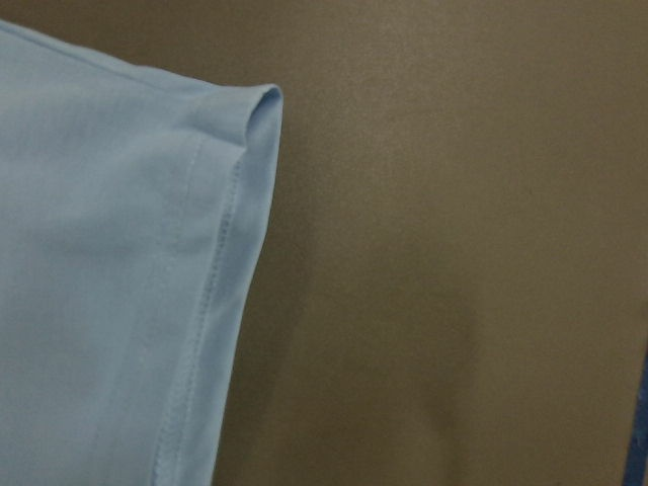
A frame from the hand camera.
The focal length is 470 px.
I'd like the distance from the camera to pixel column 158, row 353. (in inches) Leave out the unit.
6.1

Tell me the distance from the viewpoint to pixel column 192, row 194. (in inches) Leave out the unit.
6.2

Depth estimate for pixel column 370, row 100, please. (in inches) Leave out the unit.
7.2

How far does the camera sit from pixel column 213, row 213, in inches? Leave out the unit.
6.2

